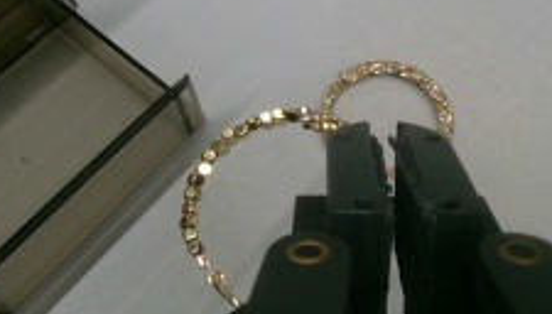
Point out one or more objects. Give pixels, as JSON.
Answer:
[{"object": "beaded gold hoop", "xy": [217, 177]}]

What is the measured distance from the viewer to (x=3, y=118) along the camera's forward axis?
183 mm

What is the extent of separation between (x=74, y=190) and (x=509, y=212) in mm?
125

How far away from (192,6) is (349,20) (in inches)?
2.28

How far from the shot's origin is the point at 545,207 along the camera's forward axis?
0.16 metres

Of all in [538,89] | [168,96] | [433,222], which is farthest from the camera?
[538,89]

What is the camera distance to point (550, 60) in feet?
0.59

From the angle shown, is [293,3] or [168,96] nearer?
[168,96]

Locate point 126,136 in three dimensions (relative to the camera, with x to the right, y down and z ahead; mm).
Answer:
(-39, -6, 143)

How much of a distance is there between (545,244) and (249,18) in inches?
5.77

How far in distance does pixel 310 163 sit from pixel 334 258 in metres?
0.10

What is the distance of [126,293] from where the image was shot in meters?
0.16

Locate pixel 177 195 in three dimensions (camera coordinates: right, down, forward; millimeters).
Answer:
(-30, 12, 169)

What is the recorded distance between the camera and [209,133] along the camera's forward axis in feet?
0.58

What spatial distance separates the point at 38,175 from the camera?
0.17 metres

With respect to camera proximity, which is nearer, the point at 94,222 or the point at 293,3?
the point at 94,222

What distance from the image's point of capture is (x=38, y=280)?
0.16 m

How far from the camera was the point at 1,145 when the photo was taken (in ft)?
0.59
